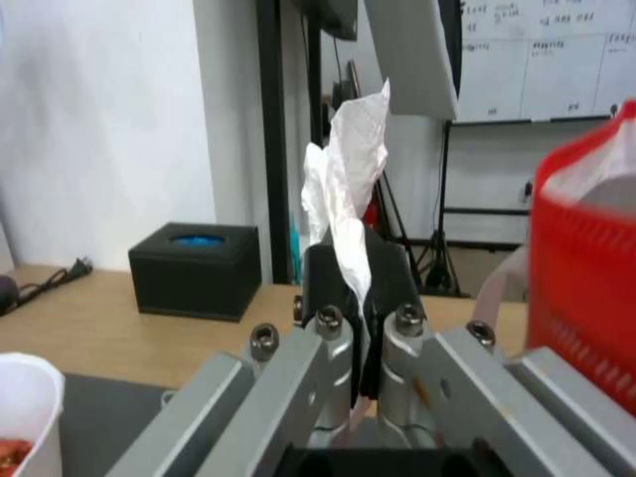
What's the distance from my viewpoint to the point at x=30, y=110? Give it in centimetres. 65.6 centimetres
dist the point at x=229, y=169 to the point at x=368, y=55? Give it in centimetres. 207.5 centimetres
Tell me the distance between the camera and the point at x=258, y=166. Give it in centimetres. 83.6 centimetres
The point at x=55, y=439 vs the point at x=229, y=169, which is nearer the lens? The point at x=55, y=439
